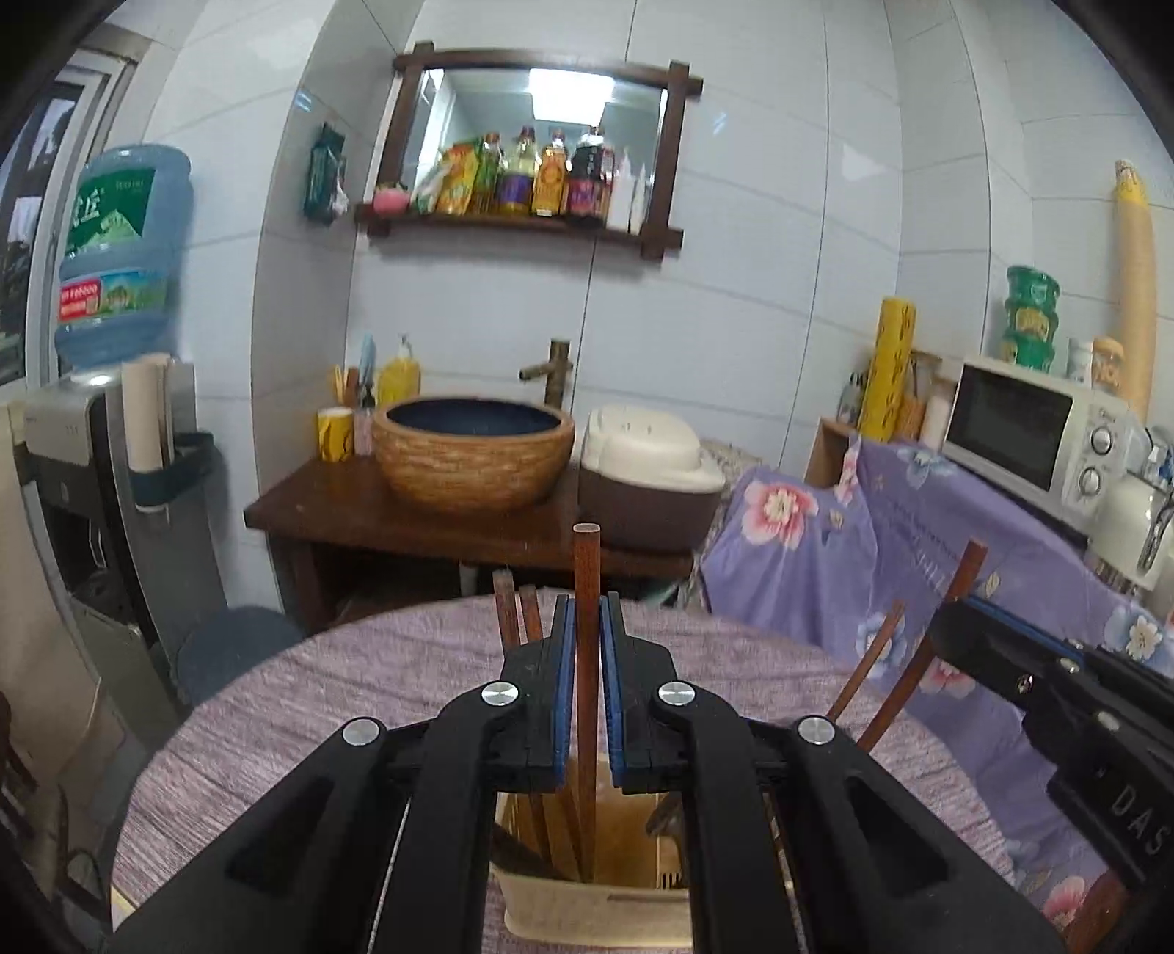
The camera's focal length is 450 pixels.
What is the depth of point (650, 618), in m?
0.54
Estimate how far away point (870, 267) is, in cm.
98.2
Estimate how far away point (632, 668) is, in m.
0.09
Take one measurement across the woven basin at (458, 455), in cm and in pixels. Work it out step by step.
True span ≈ 33.1 cm
Edges: (376, 454), (569, 454)
Apparent span = 569 − 376 = 193 px
